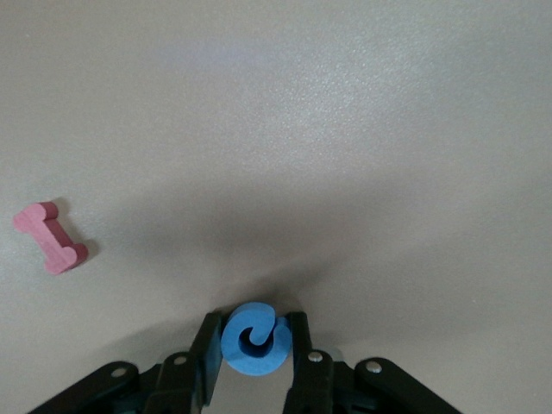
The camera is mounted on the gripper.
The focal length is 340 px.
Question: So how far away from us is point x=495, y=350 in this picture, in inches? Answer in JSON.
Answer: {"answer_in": 6.2}

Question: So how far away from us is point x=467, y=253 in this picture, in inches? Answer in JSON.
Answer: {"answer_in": 6.0}

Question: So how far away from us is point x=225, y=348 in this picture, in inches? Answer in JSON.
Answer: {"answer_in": 5.8}

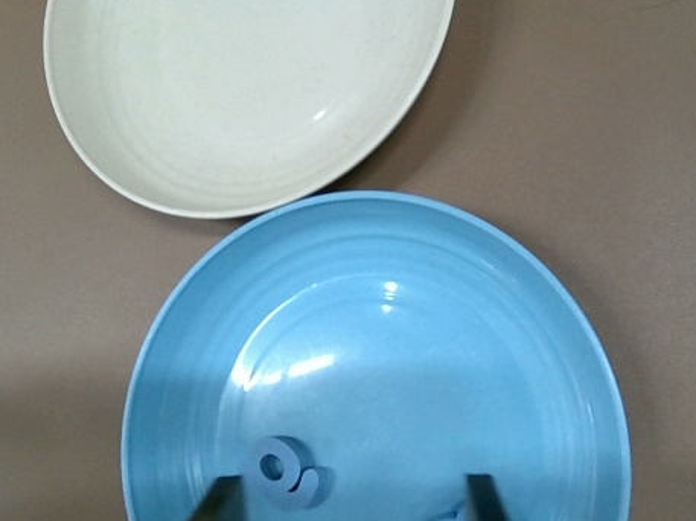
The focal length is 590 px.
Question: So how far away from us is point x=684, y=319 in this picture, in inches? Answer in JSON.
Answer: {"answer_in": 8.2}

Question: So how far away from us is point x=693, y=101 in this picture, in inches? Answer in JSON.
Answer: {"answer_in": 8.6}

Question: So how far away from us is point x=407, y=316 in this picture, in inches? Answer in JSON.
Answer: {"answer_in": 9.3}

